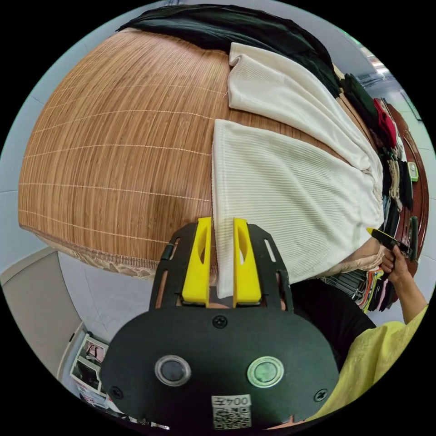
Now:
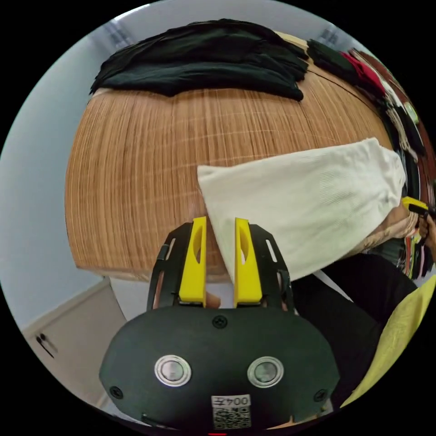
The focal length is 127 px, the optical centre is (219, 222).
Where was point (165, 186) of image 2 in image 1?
[155, 130]
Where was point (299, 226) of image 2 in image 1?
[302, 234]
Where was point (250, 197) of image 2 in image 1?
[265, 183]
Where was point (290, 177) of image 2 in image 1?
[307, 178]
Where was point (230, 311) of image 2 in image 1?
on the gripper
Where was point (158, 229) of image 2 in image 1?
[122, 189]
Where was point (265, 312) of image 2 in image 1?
on the gripper
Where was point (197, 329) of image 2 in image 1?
on the gripper
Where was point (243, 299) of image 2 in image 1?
on the gripper
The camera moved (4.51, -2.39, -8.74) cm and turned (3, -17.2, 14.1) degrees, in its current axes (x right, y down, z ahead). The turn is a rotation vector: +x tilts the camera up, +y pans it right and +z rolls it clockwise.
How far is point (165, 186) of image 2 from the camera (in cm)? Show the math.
Same point in image 1: (155, 130)
Lens distortion: too large to triangulate
Estimated depth ≈ 26.3 cm
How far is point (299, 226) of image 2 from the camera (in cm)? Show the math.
Same point in image 1: (302, 234)
Lens distortion: too large to triangulate
Estimated depth ≈ 24.5 cm
